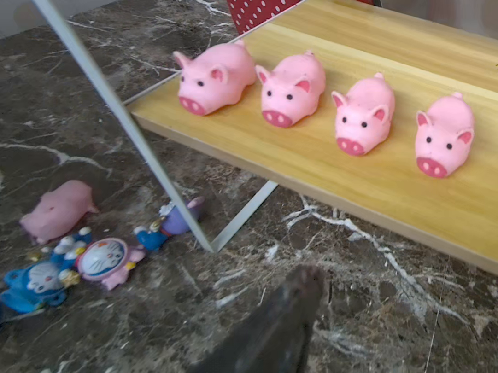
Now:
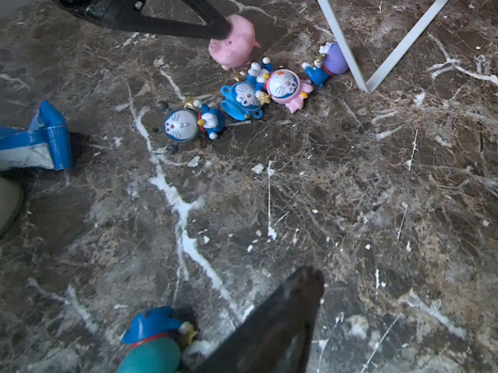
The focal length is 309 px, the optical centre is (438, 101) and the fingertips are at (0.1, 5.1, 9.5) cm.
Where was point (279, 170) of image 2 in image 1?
out of view
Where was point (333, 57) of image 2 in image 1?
[174, 218]
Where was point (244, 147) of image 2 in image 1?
[26, 348]
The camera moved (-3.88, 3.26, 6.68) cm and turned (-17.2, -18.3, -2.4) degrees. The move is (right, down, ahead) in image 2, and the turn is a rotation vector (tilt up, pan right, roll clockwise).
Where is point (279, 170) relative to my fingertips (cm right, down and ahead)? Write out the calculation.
Match in image 1: out of view, so can't triangulate
Estimated depth ~ 26.0 cm
Right of the camera ~ -13.5 cm
Down from the camera ~ 5.5 cm
Offset = (right, down, depth) - fingertips = (-13.5, 5.5, 26.0) - (0.1, 5.1, 9.5) = (-13.6, 0.4, 16.5) cm
Would closing now pinch that exact spot? no
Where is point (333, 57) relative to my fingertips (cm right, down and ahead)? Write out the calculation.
Match in image 1: (174, 218)
Lens distortion: small, but non-square pixels can throw off triangulation
Estimated depth ~ 28.6 cm
Right of the camera ~ -9.7 cm
Down from the camera ~ -3.8 cm
Offset = (right, down, depth) - fingertips = (-9.7, -3.8, 28.6) - (0.1, 5.1, 9.5) = (-9.8, -8.9, 19.1) cm
Would closing now pinch that exact spot? no
